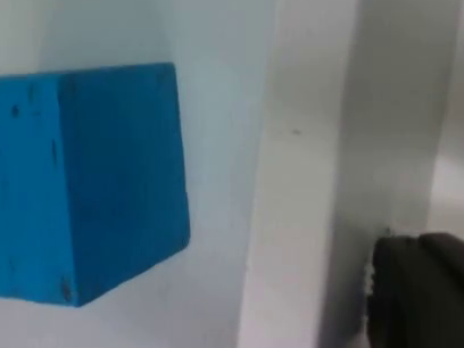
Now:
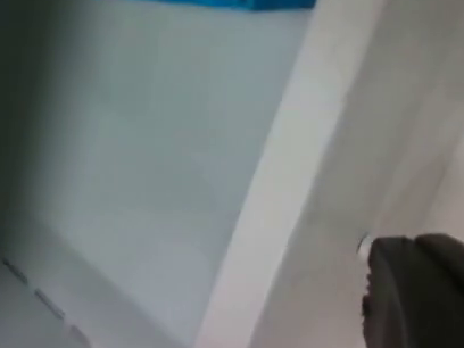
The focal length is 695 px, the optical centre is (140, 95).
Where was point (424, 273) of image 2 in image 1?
on the gripper
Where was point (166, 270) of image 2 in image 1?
out of view
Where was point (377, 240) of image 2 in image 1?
on the gripper
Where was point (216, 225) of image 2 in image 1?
out of view
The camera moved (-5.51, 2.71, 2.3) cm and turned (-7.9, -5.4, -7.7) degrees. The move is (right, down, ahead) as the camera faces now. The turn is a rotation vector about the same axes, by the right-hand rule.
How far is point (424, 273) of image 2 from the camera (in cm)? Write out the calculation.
Match in image 1: it moves with the camera, so can't triangulate
Estimated depth ≈ 10.2 cm
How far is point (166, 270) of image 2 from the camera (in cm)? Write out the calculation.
Match in image 1: out of view, so can't triangulate
Estimated depth ≈ 27.0 cm
